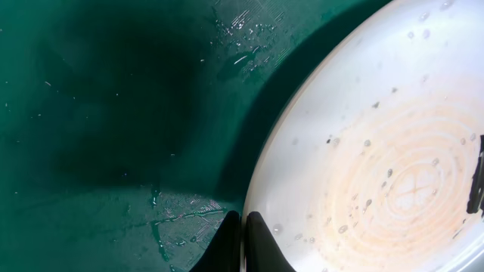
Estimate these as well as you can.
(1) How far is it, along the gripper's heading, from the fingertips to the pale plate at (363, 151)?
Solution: 1.0 in.
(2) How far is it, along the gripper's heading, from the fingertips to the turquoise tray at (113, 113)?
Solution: 0.4 in.
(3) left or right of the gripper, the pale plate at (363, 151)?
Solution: Right.
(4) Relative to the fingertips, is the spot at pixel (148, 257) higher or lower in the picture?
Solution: Lower.
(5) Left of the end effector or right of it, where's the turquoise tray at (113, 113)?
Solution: Left.
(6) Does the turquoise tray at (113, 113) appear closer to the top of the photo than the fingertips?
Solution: Yes.
